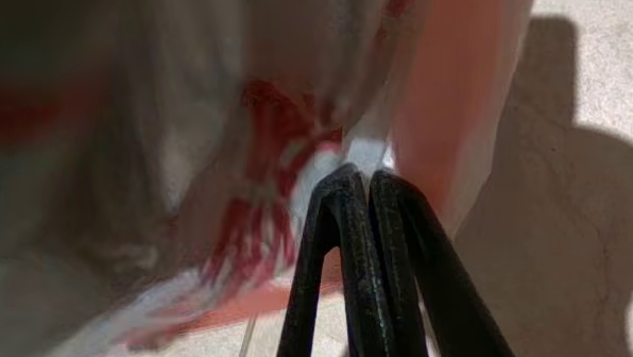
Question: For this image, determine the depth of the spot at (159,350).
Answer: approx. 34 centimeters

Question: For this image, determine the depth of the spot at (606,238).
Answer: approx. 29 centimeters

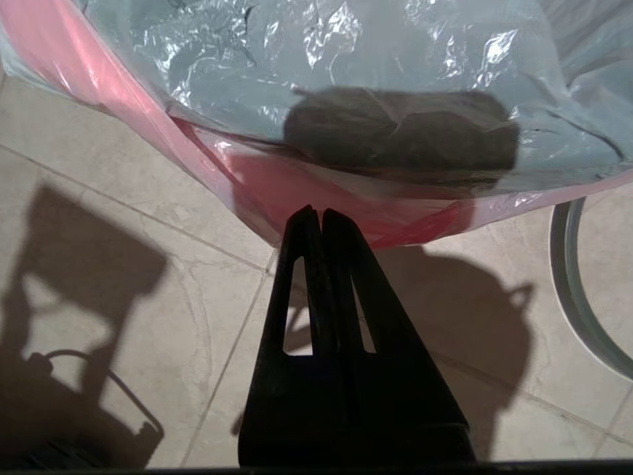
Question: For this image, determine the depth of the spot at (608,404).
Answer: approx. 35 centimeters

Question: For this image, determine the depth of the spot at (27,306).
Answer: approx. 40 centimeters

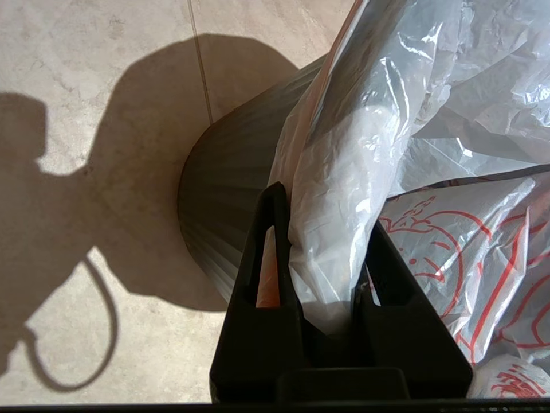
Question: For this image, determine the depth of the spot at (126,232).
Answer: approx. 35 centimeters

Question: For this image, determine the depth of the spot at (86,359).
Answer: approx. 34 centimeters

